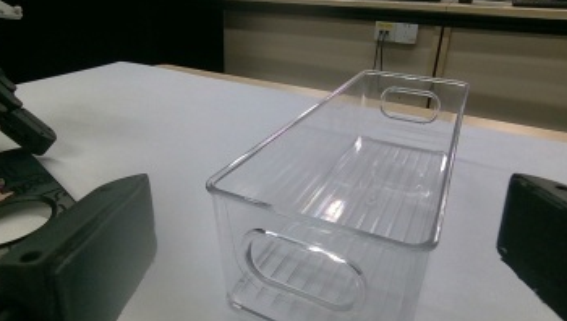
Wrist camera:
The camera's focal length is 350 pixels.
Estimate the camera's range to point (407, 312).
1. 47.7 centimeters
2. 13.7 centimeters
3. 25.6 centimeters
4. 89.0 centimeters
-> 2
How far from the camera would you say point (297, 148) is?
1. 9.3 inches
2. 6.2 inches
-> 1
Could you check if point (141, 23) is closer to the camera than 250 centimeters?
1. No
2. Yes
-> 2
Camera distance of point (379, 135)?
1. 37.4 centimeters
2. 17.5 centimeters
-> 1
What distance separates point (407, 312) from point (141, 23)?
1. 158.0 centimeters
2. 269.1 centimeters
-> 1
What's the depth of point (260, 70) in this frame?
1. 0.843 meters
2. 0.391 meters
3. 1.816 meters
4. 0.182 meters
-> 3
